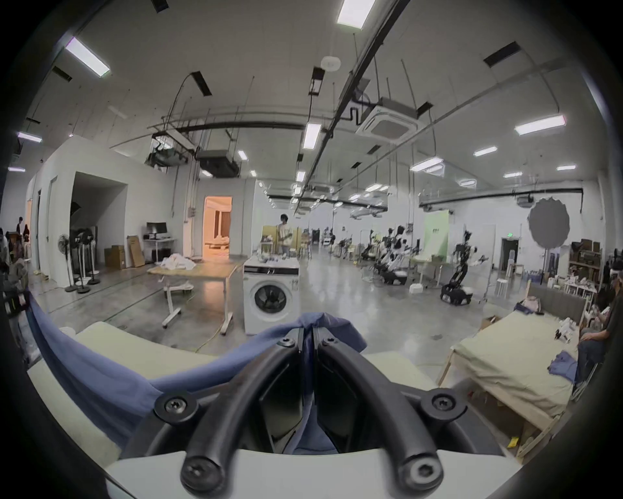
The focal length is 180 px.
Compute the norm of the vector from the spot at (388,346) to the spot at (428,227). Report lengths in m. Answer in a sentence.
My estimate is 4.39m.
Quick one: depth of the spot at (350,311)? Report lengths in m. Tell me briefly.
Roughly 2.88m.
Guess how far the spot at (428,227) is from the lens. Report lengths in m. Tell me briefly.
Looks like 4.86m.
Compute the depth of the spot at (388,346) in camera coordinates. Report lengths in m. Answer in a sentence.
I'd estimate 1.85m.
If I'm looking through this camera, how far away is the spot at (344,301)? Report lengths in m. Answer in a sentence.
It's about 3.32m away.
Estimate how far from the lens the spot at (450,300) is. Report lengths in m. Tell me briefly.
Close to 3.07m.
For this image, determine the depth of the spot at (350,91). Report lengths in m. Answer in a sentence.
The spot at (350,91) sits about 2.23m away.
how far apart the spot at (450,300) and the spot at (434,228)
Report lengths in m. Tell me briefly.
Close to 2.35m.
